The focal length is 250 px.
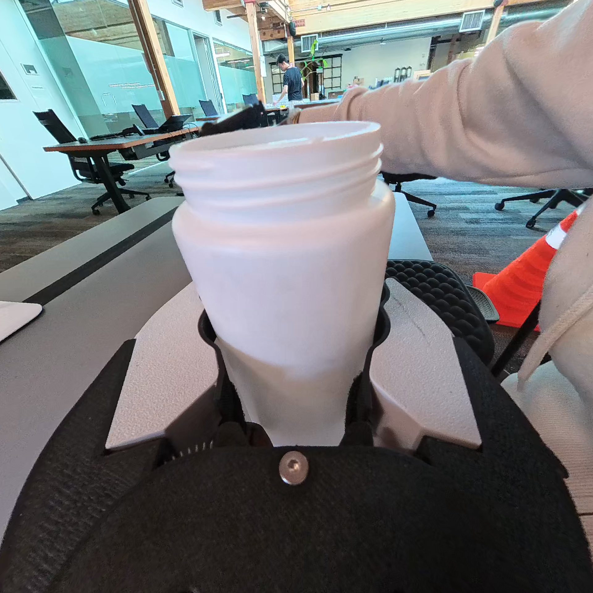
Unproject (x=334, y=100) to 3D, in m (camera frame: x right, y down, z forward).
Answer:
(0.646, -3.313, 4.213)

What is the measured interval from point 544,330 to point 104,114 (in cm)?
614.3

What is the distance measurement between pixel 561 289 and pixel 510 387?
0.357 ft

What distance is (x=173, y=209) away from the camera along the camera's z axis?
2.267ft

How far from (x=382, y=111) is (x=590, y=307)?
12.84 inches

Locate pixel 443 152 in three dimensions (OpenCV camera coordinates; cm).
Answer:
(18.0, -17.6, 30.4)

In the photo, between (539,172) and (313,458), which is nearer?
(313,458)

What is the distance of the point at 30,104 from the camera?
3668mm

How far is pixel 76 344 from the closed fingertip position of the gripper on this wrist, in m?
0.312

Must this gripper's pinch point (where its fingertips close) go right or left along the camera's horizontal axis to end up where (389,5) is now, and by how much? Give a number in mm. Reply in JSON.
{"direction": "right", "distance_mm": 1866}

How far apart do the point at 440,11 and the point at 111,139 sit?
261.90 inches

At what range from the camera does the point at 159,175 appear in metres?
4.388

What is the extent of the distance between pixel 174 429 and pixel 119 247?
1.901 ft

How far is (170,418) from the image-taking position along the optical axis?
0.203 feet

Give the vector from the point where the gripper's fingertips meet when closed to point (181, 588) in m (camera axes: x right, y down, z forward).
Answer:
(-0.016, 0.053, -0.107)

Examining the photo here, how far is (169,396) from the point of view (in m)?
0.067

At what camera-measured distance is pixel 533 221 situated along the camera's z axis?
6.214 ft

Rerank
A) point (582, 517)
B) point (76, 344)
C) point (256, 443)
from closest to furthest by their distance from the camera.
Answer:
point (256, 443) → point (582, 517) → point (76, 344)

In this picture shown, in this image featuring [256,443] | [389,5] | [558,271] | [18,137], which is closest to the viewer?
[256,443]

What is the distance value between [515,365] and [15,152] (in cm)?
597.6

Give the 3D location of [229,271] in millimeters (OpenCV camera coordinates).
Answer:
(-17, -6, 63)

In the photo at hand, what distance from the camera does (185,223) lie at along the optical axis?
6.7 cm

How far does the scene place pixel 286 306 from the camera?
0.068 m

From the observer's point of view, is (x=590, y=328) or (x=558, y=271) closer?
(x=590, y=328)

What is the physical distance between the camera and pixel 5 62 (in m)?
3.396

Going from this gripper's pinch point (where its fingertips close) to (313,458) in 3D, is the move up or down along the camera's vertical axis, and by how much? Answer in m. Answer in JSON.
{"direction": "down", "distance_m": 0.043}

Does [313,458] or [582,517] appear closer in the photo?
[313,458]
